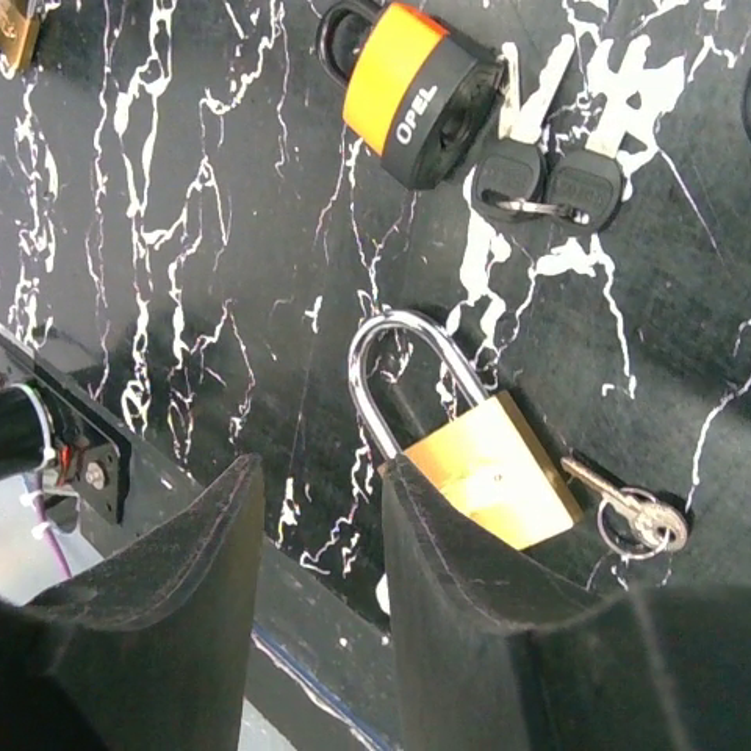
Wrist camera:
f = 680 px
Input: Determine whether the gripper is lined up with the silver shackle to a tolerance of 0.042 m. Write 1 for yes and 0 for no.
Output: 0
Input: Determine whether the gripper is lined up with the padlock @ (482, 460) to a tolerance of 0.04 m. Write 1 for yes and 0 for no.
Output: 0
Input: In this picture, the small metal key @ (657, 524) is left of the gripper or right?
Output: right
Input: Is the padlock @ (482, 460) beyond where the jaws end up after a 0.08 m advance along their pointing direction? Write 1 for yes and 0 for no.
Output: 0
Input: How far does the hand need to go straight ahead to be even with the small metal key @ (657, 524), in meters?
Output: approx. 0.018 m
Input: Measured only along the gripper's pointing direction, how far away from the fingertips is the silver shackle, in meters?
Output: approx. 0.093 m
